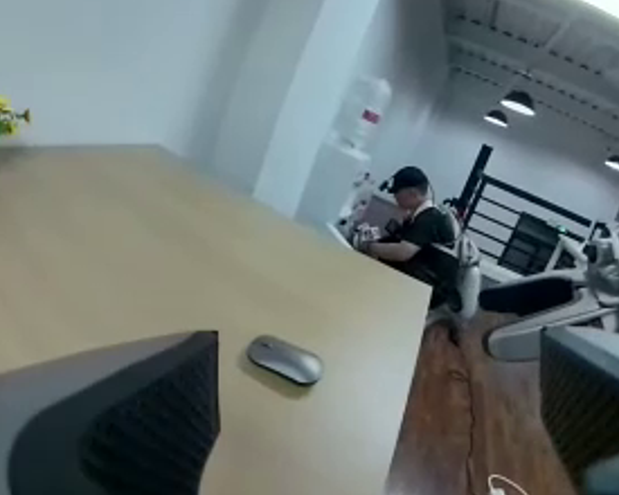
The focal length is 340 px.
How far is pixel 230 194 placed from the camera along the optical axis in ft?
3.19

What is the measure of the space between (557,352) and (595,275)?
191 mm

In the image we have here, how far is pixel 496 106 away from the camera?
11.557 ft

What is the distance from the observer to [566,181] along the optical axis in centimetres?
342.2

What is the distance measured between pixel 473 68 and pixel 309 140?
328.2 cm

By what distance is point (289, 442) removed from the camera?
1.262ft

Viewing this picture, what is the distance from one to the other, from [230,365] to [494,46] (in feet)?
14.89

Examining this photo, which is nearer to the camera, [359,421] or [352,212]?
[359,421]

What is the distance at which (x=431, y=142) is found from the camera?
398.4cm

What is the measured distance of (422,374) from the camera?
1646 mm

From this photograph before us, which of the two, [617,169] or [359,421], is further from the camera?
[617,169]

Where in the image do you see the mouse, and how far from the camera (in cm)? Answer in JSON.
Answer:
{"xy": [282, 363], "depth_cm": 47.6}

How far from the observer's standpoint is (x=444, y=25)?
3391 mm

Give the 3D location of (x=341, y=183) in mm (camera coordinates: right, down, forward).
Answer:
(173, -362, 1912)

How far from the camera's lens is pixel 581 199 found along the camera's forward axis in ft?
11.08

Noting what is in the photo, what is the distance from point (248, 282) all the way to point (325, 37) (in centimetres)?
106.6

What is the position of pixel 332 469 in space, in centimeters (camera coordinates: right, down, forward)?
(1.5, 24.9, 36.5)

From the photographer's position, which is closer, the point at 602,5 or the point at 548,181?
the point at 602,5
